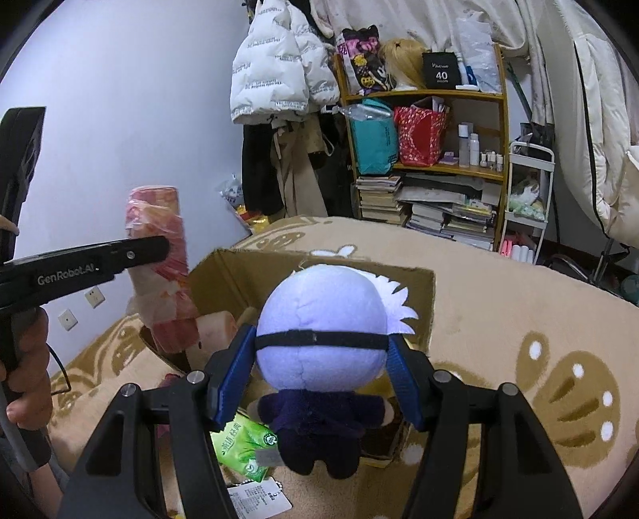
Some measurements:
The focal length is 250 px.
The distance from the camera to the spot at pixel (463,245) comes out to 40.6 centimeters.
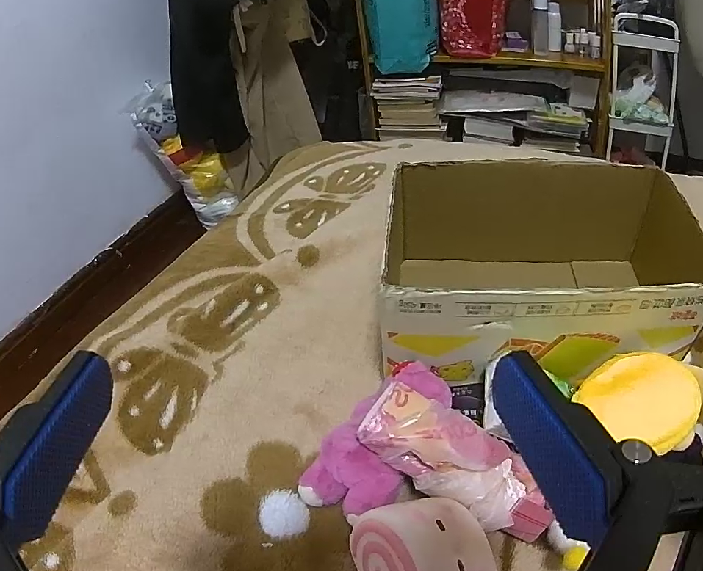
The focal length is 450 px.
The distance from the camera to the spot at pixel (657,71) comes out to 103.3 centimeters.
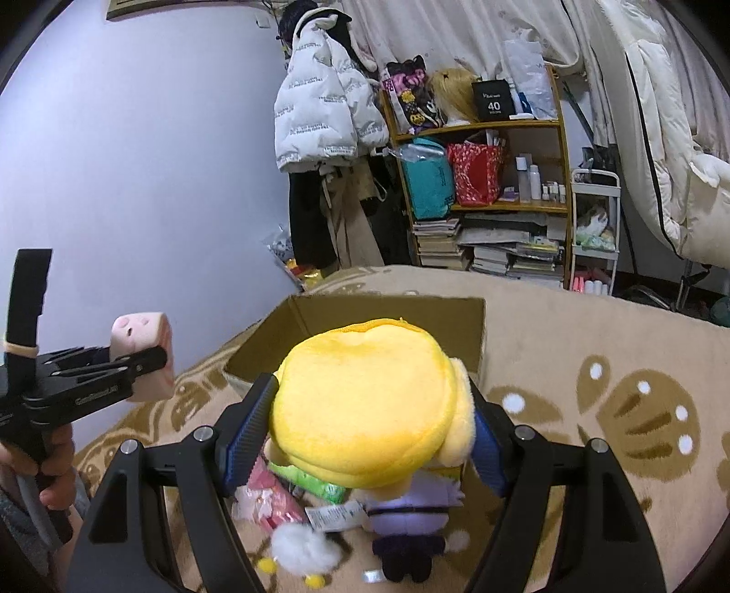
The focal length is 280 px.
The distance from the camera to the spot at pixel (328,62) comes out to 80.1 centimeters.
